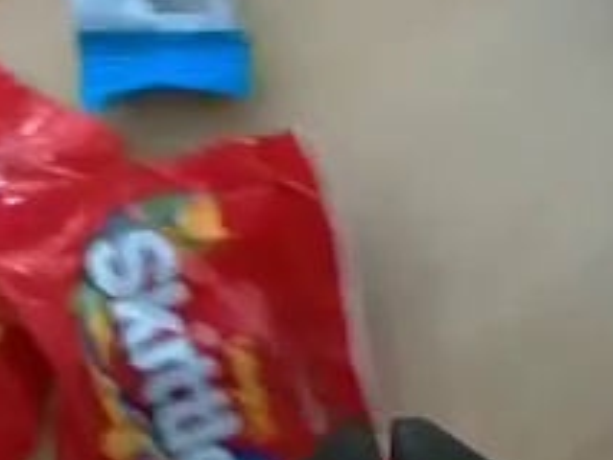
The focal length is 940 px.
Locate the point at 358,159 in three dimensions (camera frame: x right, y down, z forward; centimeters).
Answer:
(1.0, -1.3, 17.8)

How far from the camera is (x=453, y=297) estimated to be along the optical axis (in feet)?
0.571

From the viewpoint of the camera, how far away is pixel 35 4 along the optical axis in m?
0.187

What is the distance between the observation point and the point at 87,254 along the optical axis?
160mm

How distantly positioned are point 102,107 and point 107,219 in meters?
0.032

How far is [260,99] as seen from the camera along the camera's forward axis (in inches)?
7.12

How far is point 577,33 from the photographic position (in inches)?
6.94

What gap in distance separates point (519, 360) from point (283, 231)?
0.166 feet

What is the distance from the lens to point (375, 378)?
0.173m

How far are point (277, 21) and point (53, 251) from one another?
0.201 feet

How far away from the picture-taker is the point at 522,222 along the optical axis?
0.174m

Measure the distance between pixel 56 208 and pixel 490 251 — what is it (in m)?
0.080

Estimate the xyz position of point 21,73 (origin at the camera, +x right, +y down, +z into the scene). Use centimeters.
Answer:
(-5.6, -3.1, 18.6)

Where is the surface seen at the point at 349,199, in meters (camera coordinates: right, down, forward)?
(0.008, -0.005, 0.178)

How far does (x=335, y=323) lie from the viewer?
16.4cm

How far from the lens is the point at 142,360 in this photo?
15.8 centimetres

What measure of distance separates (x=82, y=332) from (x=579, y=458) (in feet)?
0.304

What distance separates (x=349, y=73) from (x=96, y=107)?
4.9 cm
